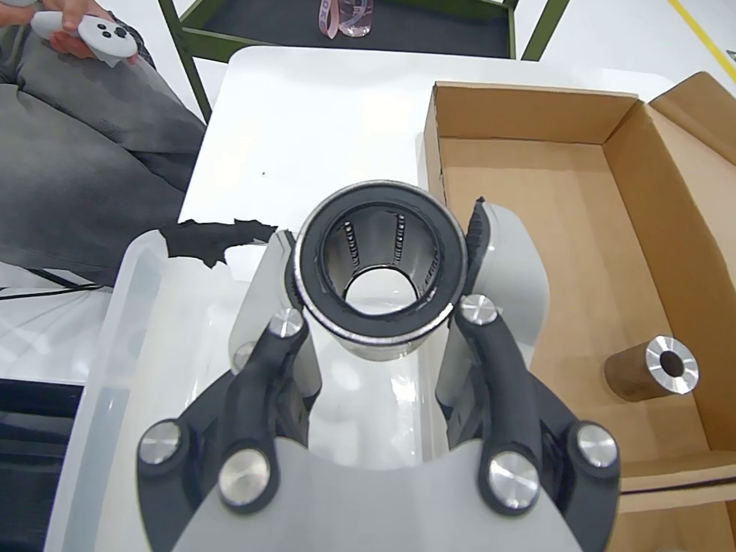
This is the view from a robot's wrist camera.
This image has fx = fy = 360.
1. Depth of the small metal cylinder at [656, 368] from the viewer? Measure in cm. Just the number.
23.1
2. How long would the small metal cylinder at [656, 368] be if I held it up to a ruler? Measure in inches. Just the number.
2.4
